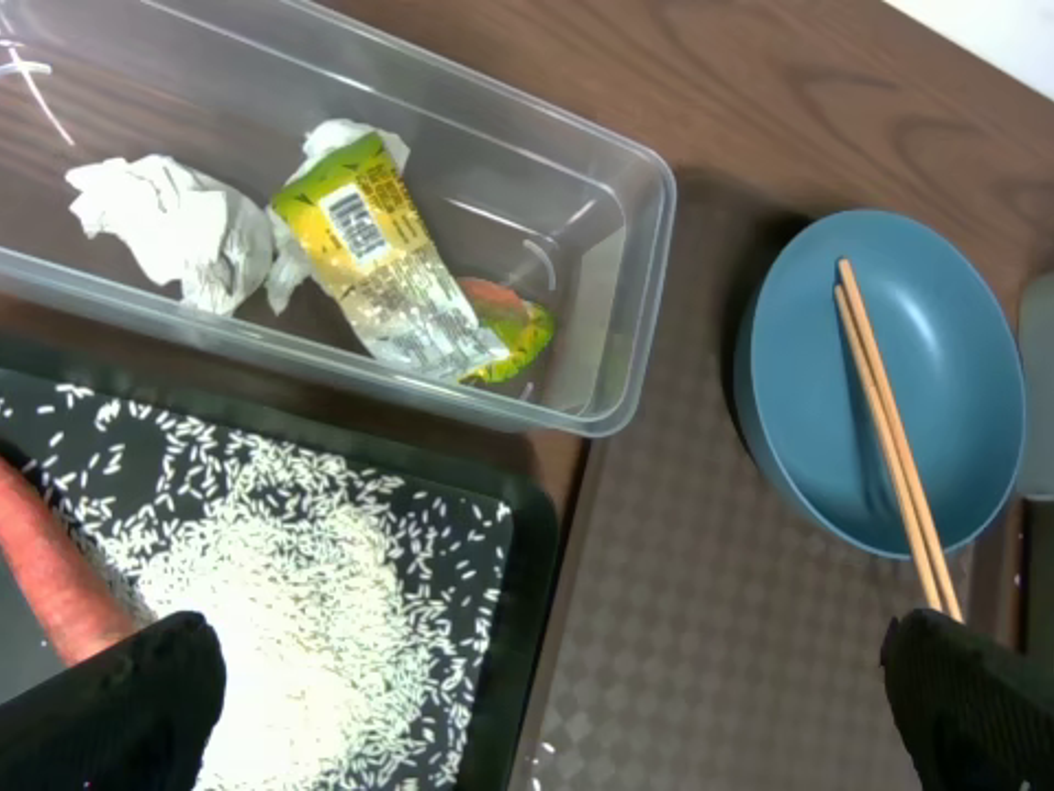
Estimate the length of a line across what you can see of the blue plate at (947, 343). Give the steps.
True span ~ 18.9 cm
Edge pixels: (757, 297), (1015, 469)
Span in the image = sqrt((1015 - 757)**2 + (469 - 297)**2) = 310 px
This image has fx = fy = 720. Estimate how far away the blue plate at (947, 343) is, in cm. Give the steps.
Depth = focal length * true span / span in the image = 720 * 18.9 / 310 = 43.9 cm
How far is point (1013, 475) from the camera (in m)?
0.42
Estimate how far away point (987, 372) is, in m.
0.45
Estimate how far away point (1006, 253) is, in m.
0.53
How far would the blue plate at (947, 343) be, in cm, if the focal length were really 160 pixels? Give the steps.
Depth = focal length * true span / span in the image = 160 * 18.9 / 310 = 9.8 cm
